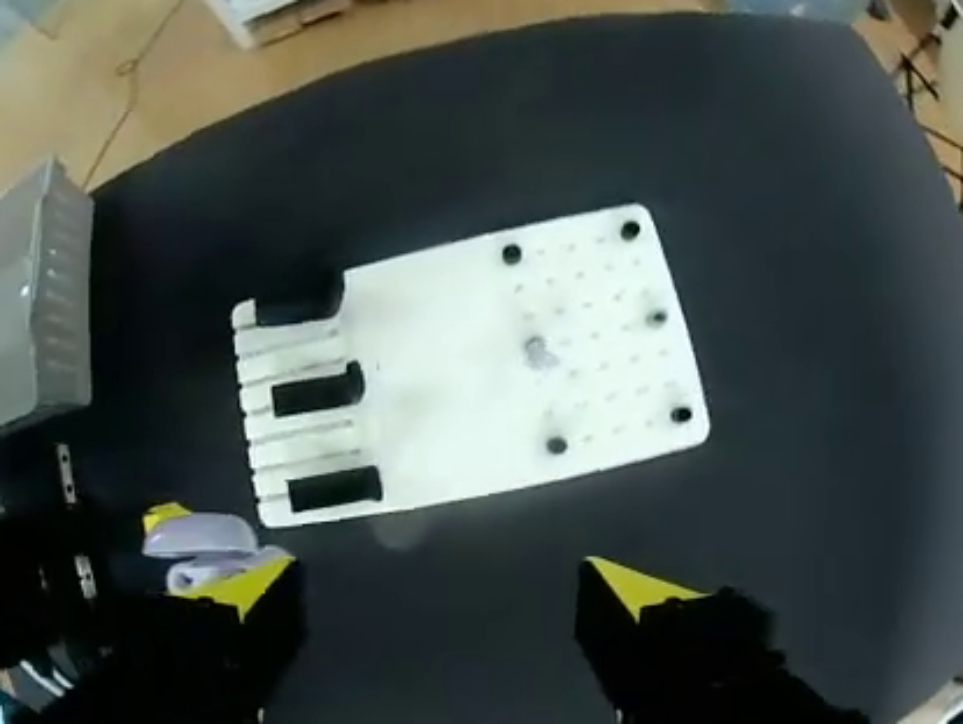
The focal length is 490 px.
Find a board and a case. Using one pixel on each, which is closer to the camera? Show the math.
Board: at (605, 410), depth ≈ 28.7 cm
Case: at (203, 534), depth ≈ 15.1 cm
Compare the depths: 15.1 < 28.7
Closer to the camera: case
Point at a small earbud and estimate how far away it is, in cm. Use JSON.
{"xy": [536, 343], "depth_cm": 26.8}
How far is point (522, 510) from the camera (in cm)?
29.4
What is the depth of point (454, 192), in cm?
31.8
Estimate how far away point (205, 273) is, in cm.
33.8
